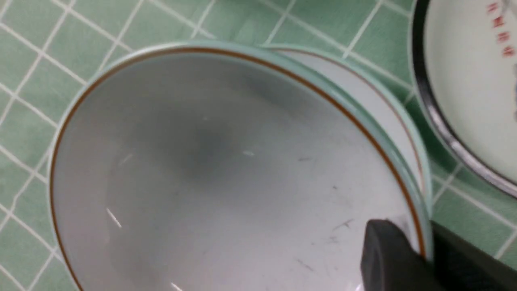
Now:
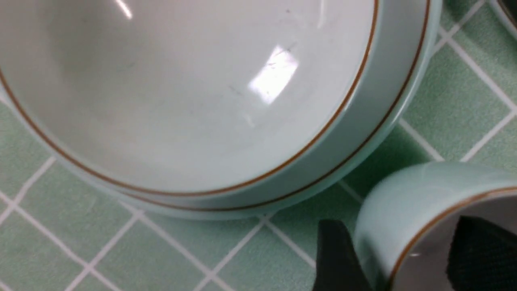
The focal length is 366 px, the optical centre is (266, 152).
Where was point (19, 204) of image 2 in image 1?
out of view
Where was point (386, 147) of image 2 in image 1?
hidden
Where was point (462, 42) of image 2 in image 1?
[459, 186]
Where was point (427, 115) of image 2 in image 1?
hidden
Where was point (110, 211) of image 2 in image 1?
out of view
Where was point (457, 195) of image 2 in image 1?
out of view
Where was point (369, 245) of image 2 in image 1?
out of view
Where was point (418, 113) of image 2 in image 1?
hidden
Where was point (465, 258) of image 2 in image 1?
on the gripper
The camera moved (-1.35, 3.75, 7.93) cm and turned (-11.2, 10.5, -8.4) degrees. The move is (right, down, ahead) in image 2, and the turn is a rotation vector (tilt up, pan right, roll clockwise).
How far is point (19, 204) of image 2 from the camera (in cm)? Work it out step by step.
Same point in image 1: out of view, so can't triangulate
Estimated depth ~ 18.1 cm
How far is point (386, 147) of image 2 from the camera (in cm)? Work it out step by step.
Same point in image 1: hidden, so can't triangulate
Estimated depth ~ 17.2 cm
